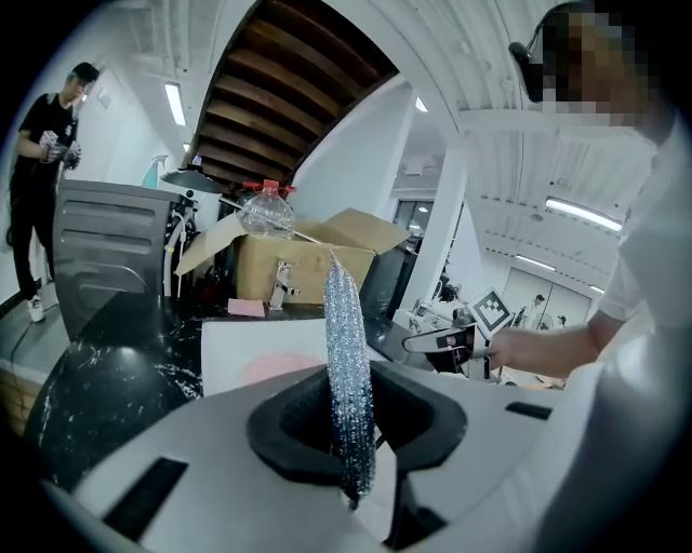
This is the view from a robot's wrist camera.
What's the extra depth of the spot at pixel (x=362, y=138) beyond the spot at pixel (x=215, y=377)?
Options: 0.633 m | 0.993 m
0.993 m
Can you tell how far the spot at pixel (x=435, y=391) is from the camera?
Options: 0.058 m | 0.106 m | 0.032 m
0.058 m
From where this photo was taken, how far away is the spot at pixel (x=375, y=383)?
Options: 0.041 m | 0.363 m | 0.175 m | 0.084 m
0.084 m
